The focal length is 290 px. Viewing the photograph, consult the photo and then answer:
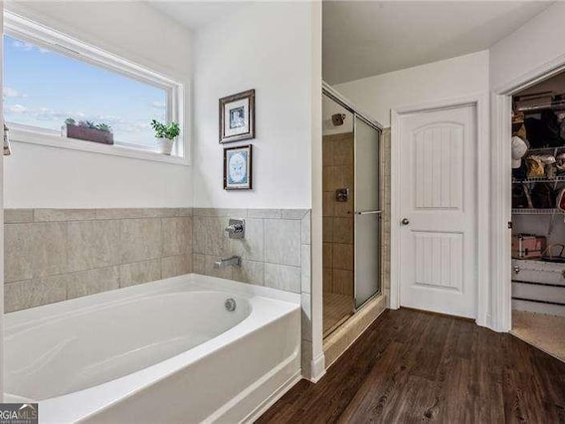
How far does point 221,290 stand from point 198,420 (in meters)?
1.02

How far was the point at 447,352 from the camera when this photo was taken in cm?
208

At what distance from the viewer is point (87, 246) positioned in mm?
1814

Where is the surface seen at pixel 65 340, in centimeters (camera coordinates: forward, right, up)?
(160, -115, -68)

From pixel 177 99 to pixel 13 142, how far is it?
3.81 feet

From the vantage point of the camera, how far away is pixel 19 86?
169 cm

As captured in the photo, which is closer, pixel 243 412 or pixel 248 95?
pixel 243 412

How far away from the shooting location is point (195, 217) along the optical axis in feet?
7.90

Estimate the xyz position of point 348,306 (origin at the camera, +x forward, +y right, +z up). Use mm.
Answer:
(2484, 572, -807)

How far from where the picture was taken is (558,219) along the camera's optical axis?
2874 mm

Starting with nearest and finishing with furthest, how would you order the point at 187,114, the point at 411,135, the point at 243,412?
the point at 243,412 < the point at 187,114 < the point at 411,135

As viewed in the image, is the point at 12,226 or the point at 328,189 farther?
the point at 328,189

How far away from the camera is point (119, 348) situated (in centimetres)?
179

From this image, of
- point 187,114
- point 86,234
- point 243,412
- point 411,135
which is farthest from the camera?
point 411,135

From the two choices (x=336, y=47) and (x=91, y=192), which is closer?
(x=91, y=192)

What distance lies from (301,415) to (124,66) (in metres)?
2.47

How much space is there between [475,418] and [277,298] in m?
1.21

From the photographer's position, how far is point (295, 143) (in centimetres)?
183

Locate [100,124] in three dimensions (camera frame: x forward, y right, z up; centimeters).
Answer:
(193, -116, 56)

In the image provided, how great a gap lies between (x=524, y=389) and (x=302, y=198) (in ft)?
5.57

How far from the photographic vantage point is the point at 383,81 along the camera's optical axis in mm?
3068

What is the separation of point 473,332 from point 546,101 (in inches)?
94.4

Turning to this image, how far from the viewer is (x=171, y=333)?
198 centimetres
